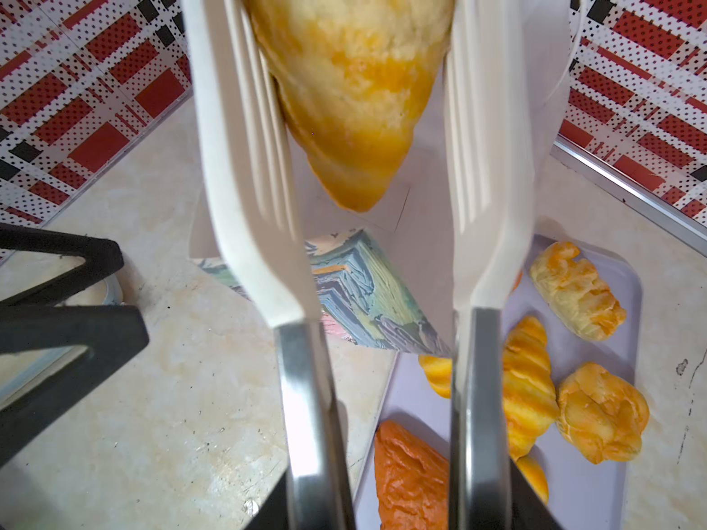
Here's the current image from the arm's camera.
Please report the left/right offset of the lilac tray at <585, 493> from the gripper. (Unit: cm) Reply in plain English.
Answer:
The arm's lateral step to align the jaws with the lilac tray at <585, 493> is 20.4 cm to the right.
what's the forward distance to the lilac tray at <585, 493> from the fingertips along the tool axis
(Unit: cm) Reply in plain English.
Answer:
Along the tool axis, the lilac tray at <585, 493> sits beyond the tool tip by 12.2 cm.
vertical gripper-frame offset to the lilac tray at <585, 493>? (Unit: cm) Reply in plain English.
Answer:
For the arm to point straight at the lilac tray at <585, 493>, its up/down shift in the gripper's own frame is 26.1 cm down.
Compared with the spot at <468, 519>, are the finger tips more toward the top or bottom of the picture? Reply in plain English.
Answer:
The finger tips are nearer the top of the picture than the spot at <468, 519>.
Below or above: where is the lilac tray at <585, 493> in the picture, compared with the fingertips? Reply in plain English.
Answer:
In the picture, the lilac tray at <585, 493> is below the fingertips.
